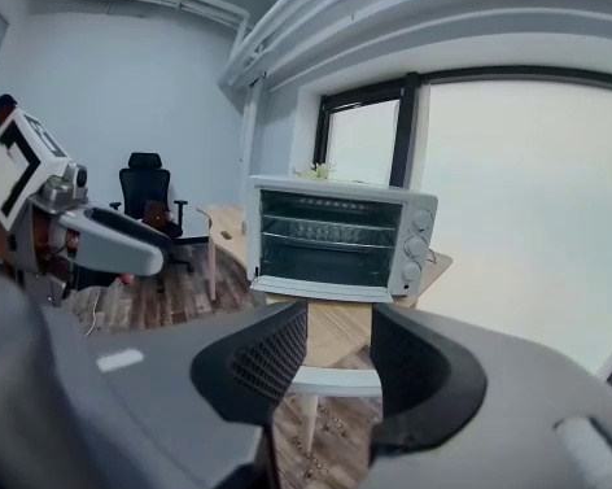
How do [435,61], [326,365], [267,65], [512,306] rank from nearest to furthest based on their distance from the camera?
1. [326,365]
2. [435,61]
3. [512,306]
4. [267,65]

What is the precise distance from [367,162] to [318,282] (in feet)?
3.880

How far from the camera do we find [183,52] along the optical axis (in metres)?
1.377

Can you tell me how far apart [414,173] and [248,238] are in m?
1.088

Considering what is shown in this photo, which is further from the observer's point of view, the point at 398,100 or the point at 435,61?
the point at 398,100

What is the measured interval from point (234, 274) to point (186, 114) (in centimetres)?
176.6

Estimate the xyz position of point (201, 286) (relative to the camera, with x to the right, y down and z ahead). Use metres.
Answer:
(-0.891, 0.371, 1.645)

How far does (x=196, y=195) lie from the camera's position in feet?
6.952

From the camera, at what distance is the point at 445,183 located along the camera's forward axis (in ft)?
2.988

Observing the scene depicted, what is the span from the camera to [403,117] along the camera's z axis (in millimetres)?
932

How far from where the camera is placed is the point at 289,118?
59.68 inches

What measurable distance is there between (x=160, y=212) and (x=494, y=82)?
2520 mm

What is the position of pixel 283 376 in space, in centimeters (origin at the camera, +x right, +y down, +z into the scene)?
(-1.3, 6.9, 9.7)

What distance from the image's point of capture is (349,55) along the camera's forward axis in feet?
2.953

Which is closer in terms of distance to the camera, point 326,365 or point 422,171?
point 326,365

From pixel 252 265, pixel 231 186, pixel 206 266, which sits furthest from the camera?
pixel 231 186

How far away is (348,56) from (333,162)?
87.4 centimetres

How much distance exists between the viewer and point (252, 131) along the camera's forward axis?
1.821m

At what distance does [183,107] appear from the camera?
5.486ft

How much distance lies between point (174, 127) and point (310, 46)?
1.635 meters

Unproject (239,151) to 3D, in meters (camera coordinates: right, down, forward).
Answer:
(-0.838, -1.086, 2.166)

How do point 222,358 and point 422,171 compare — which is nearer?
point 222,358

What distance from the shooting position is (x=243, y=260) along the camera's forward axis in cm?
63.1
